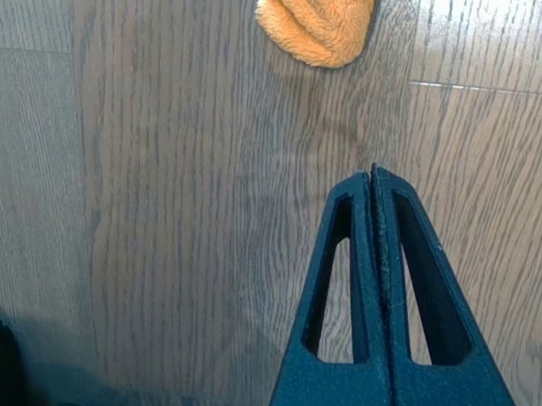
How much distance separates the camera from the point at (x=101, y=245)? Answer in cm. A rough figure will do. 49
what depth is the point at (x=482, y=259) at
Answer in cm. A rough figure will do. 43
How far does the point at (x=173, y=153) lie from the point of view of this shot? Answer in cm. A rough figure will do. 45
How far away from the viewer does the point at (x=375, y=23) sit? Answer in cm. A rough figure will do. 39
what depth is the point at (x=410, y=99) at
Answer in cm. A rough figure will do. 40
